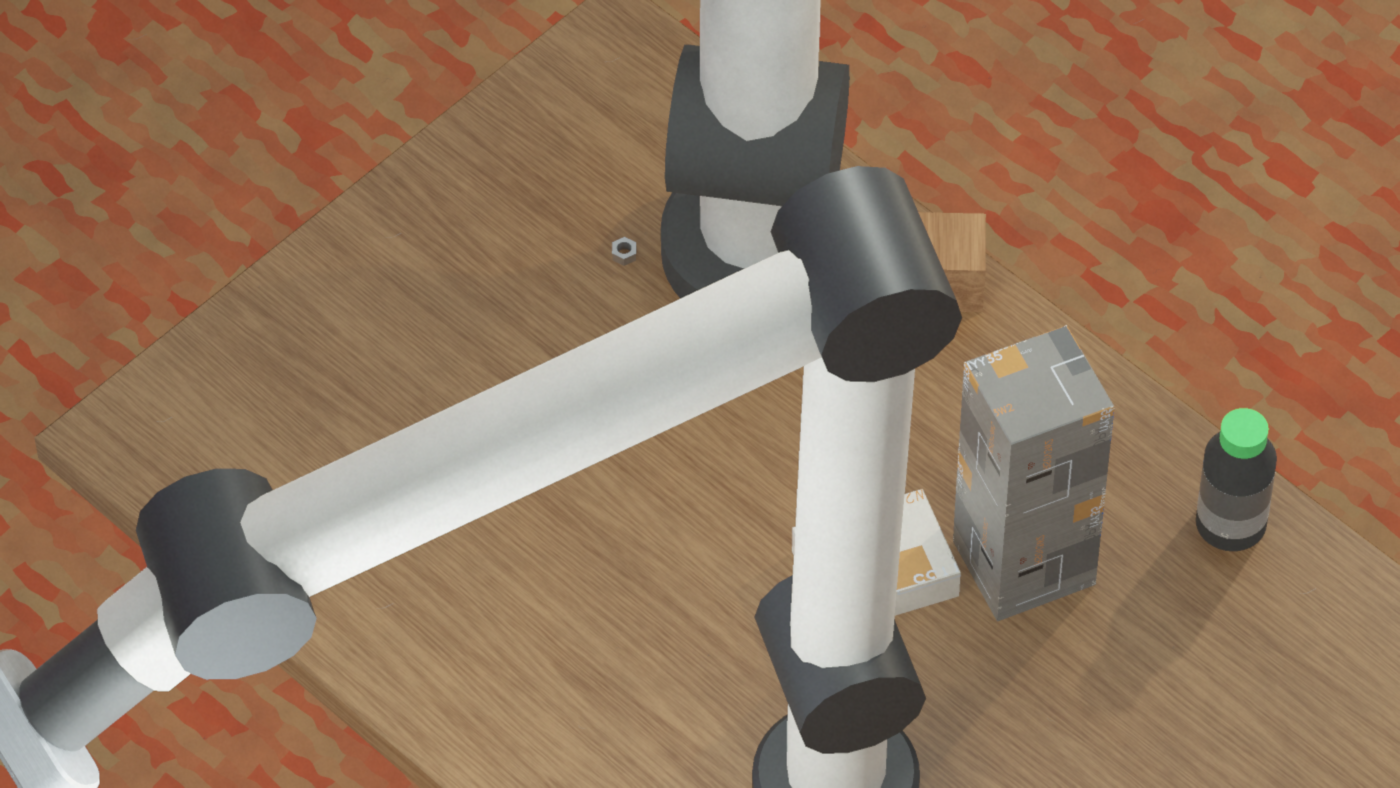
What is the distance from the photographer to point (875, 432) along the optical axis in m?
2.87

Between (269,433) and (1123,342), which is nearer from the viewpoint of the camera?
(269,433)

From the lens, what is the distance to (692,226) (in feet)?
11.37

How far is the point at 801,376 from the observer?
11.275ft

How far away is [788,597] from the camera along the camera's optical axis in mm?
3099

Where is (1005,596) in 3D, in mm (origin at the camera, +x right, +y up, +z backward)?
(196, -130, -3302)

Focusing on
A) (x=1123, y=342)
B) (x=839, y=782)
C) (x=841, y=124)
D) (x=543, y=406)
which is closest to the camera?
(x=543, y=406)

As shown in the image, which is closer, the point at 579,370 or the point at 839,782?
the point at 579,370

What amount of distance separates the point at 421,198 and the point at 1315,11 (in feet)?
4.21

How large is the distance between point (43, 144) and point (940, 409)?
130.5 cm

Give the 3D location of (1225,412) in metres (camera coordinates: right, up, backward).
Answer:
(0.441, -0.016, -4.307)

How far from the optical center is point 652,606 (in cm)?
333.3

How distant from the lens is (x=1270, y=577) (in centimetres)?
334.3

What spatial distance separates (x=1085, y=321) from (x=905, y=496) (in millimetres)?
1042

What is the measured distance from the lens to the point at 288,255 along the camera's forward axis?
349.6 cm

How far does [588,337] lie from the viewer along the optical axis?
3.46 m

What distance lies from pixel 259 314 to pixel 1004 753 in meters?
0.60
